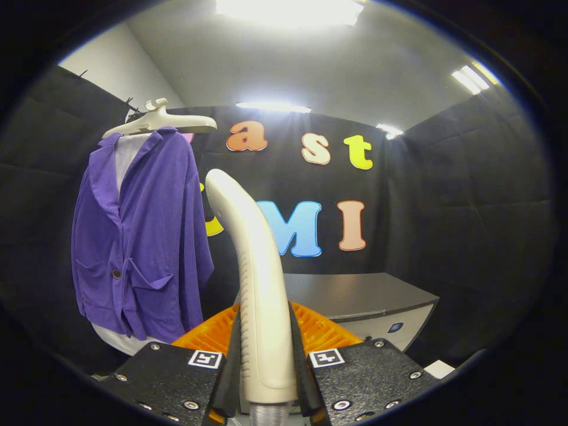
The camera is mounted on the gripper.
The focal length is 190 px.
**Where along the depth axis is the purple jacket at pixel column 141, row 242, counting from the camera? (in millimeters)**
304 mm

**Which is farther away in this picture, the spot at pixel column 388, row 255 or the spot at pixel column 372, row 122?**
The spot at pixel column 372, row 122

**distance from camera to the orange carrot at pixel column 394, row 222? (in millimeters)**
I'd need a view that shows the orange carrot, and this one doesn't.

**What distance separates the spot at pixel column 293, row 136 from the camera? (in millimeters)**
1042 mm

